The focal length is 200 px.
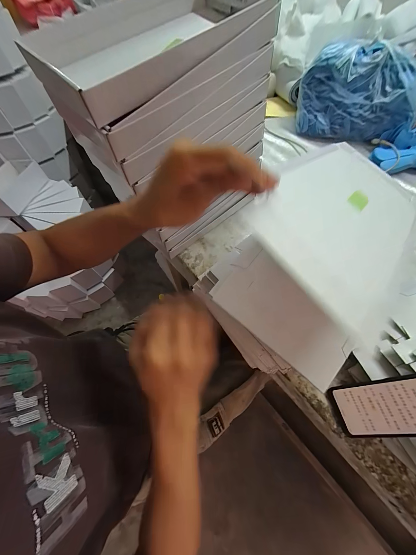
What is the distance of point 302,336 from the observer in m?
0.298

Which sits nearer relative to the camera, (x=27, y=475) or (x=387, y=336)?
(x=27, y=475)

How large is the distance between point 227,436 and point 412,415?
85.2 centimetres

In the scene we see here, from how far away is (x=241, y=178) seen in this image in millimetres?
186

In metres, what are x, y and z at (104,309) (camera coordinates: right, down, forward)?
(-0.593, 0.197, 1.187)

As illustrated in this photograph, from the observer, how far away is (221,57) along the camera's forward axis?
272 millimetres

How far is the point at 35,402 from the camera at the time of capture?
0.676 ft

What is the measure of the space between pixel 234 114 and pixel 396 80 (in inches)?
22.24

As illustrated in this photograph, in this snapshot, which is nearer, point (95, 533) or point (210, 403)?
point (95, 533)

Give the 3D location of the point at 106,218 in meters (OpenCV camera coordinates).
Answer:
(-0.129, -0.073, 0.269)

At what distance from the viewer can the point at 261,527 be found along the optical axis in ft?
2.378

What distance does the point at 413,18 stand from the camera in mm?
694

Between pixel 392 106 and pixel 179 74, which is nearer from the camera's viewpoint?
pixel 179 74

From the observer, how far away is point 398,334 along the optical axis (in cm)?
33.8

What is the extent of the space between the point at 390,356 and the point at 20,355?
20.06 inches

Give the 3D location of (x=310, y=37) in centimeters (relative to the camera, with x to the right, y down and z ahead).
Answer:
(33.8, -77.3, 70.4)

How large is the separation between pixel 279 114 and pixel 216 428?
3.334 ft

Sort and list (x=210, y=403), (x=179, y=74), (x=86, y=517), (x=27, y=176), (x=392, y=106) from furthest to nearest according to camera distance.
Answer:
(x=27, y=176)
(x=392, y=106)
(x=210, y=403)
(x=179, y=74)
(x=86, y=517)

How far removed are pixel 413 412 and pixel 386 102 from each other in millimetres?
765

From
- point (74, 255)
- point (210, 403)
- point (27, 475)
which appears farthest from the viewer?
point (210, 403)

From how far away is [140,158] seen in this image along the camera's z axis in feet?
0.967

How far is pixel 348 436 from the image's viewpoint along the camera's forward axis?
31.8 cm

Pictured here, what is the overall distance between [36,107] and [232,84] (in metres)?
1.272
